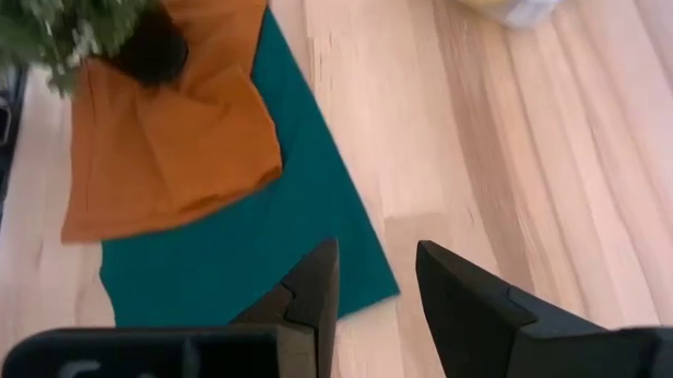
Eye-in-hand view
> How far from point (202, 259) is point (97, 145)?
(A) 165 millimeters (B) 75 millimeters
(A) 165 millimeters
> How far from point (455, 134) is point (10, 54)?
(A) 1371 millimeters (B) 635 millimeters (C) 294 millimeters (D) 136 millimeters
(C) 294 millimeters
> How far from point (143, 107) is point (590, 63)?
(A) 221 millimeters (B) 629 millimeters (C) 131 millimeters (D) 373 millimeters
(D) 373 millimeters
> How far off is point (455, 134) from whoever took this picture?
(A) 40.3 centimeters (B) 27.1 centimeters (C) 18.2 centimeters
(B) 27.1 centimeters
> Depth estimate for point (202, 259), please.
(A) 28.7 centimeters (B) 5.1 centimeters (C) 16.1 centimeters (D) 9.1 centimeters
(A) 28.7 centimeters
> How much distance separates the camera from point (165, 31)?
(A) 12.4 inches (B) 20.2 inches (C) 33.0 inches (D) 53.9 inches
(A) 12.4 inches
